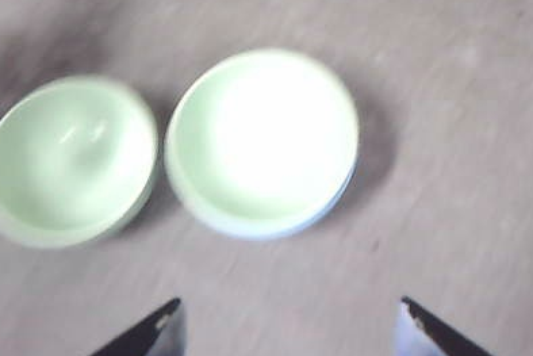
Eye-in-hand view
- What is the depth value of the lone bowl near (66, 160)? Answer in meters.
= 0.518
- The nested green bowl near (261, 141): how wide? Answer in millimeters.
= 143
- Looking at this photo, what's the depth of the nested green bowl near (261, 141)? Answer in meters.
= 0.501
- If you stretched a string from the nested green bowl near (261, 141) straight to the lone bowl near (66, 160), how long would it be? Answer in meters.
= 0.167
